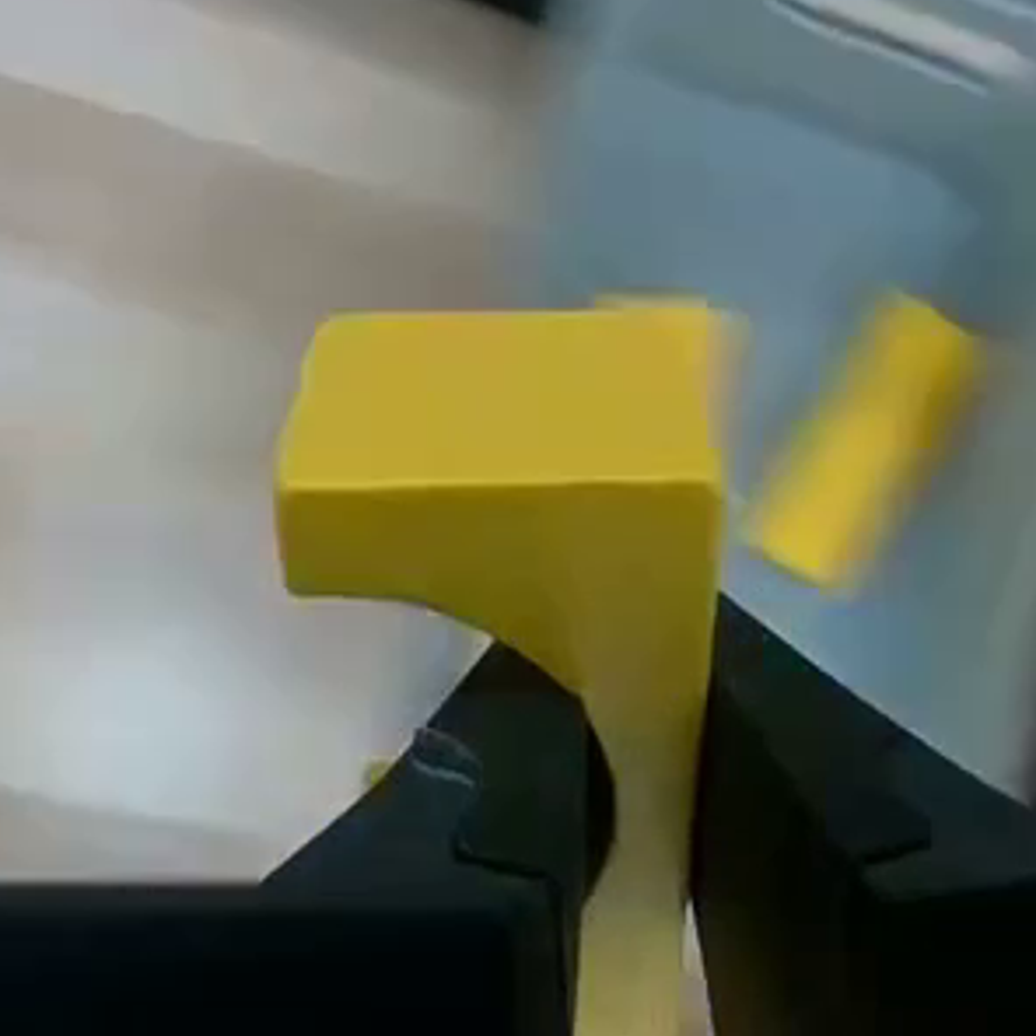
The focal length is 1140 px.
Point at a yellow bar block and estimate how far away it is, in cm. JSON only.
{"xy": [869, 442], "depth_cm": 29.2}
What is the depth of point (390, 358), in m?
0.092
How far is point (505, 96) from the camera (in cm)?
28.9
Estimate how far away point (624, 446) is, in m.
0.081
